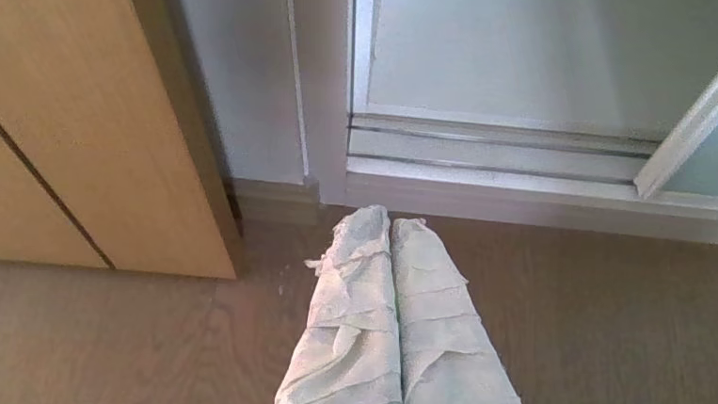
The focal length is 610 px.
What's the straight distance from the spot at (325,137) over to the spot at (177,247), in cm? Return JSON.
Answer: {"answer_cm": 20.2}
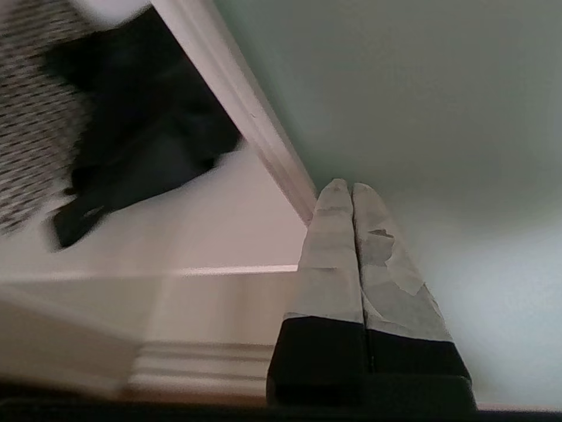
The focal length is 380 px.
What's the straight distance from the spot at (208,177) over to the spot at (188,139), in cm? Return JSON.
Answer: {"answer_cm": 8.6}
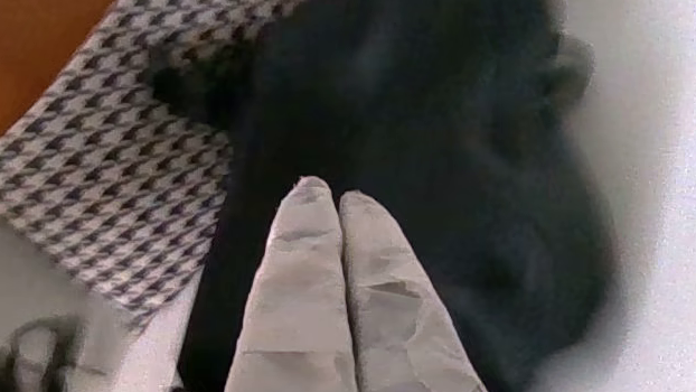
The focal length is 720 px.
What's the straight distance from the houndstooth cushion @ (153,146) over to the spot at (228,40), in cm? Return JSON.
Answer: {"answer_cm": 11.0}
